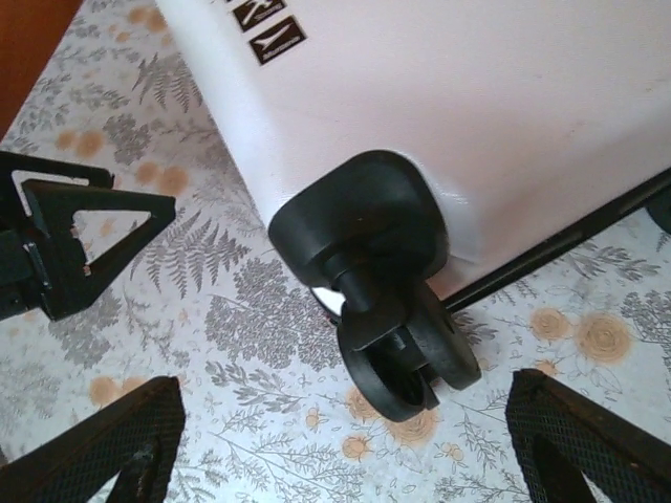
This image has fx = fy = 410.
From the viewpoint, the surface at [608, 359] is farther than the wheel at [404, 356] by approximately 0.14 m.
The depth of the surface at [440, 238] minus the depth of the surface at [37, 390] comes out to -0.26 m.
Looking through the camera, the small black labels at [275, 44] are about 0.21 m away.
